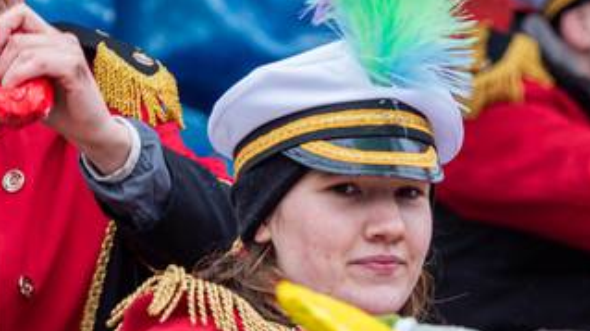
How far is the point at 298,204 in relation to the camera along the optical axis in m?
5.52

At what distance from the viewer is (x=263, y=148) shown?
5.59 metres

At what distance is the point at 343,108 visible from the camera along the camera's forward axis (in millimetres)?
5508

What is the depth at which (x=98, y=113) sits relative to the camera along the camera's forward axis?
5.77 m

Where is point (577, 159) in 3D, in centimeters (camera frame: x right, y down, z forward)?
(59, -1, 964)

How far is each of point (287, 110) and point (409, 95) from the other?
155 millimetres

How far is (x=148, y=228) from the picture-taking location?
5949 mm

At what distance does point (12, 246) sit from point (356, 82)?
0.89 meters

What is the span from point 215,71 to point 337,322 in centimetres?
527

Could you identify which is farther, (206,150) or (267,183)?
(206,150)

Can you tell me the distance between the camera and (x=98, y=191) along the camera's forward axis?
19.4 feet

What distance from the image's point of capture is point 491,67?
10.1 m

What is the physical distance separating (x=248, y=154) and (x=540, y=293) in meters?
4.10

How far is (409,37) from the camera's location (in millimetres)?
5580

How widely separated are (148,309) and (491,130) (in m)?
4.57

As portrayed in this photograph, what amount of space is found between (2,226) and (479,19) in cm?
516

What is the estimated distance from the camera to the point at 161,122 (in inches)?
257

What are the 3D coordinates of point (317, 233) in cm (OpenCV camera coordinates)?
(3, 8, 547)

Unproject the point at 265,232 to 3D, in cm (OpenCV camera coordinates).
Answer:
(-4, 8, 564)
